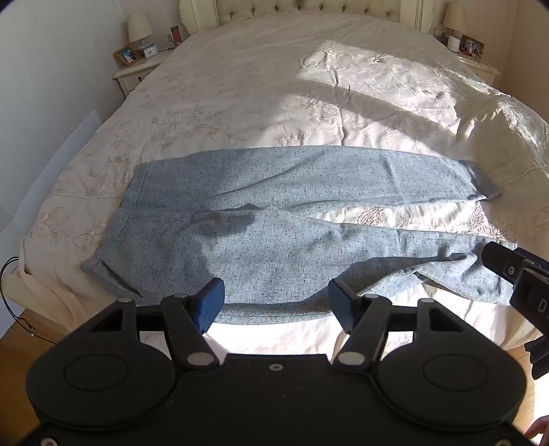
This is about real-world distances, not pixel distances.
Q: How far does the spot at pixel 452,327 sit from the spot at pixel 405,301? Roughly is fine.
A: 354 millimetres.
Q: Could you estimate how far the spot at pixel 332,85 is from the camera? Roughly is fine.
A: 778 millimetres.
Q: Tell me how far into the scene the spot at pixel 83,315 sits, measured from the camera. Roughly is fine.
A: 399 millimetres.
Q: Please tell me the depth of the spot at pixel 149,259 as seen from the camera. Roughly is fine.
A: 418 millimetres.
